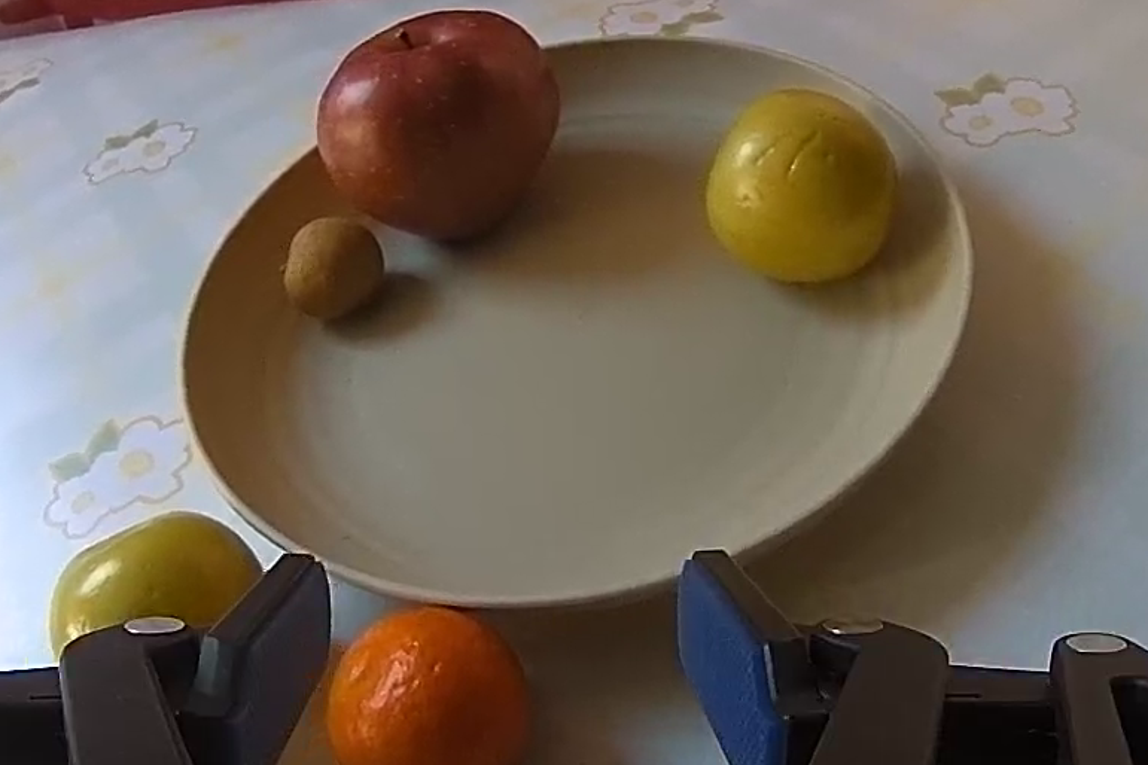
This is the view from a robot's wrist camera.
Prompt: If the two objects were actually the same size, which would look smaller in the image, the dark red apple or the orange near x=423, y=694?
Response: the dark red apple

Prompt: A time-of-flight sensor at the camera times light round trips. Which gives the shorter round trip: the orange near x=423, y=694 or the dark red apple?
Response: the orange

Prompt: To shift the view from the yellow fruit near x=804, y=177 toward the orange near x=423, y=694, should the camera pan left or right?
Response: left

Prompt: To get the yellow fruit near x=804, y=177 more centred, should the arm rotate the camera a bit right?
Response: yes

